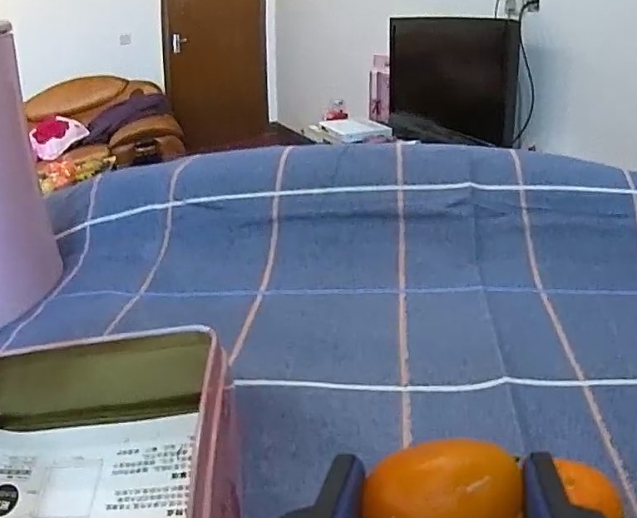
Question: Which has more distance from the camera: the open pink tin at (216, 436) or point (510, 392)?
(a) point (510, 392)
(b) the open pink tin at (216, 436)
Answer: a

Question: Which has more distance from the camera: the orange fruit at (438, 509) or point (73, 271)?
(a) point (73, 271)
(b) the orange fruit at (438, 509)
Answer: a

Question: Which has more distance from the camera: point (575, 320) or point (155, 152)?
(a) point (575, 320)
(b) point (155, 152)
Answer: b

